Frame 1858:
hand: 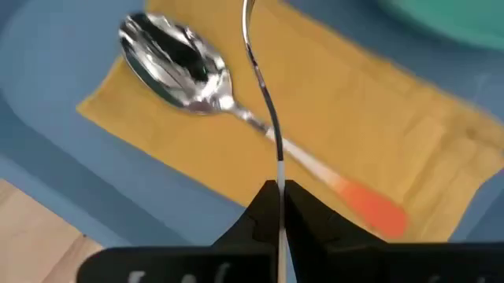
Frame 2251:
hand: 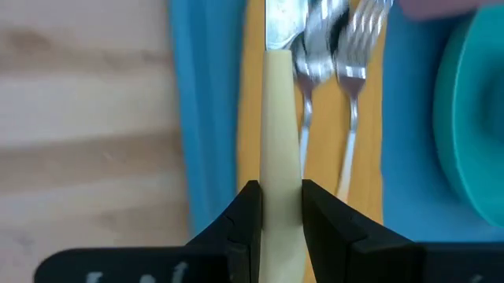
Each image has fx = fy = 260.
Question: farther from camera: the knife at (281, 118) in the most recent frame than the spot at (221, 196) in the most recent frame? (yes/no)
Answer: No.

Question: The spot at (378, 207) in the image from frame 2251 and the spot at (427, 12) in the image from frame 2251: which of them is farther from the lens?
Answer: The spot at (378, 207) in the image from frame 2251.

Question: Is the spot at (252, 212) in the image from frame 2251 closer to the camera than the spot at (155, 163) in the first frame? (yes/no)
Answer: Yes.

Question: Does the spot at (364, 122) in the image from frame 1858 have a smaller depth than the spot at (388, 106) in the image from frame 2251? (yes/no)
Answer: Yes.

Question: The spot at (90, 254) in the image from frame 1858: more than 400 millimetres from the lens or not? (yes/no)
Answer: No.

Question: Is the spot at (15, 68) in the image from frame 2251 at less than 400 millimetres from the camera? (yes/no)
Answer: Yes.

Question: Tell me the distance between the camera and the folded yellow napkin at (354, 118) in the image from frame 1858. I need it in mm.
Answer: 160 millimetres.

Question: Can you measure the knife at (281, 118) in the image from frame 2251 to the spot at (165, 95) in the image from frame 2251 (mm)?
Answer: 108 millimetres.

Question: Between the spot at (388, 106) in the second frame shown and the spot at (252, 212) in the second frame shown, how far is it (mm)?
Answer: 204 millimetres.

